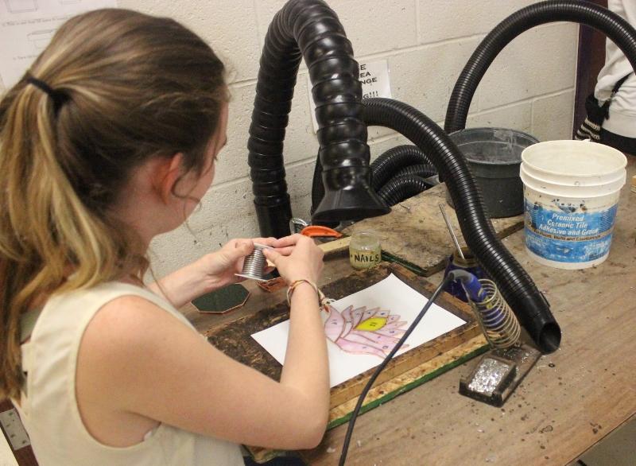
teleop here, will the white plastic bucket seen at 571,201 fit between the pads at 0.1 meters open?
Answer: no
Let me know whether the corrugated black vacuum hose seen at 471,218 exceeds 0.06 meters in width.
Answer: no
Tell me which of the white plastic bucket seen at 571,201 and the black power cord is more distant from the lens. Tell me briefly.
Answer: The white plastic bucket is further away.
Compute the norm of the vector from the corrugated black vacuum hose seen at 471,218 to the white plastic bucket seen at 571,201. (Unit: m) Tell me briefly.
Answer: About 0.15 meters apart.
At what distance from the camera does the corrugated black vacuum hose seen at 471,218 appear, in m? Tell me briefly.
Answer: It's about 1.28 meters away.
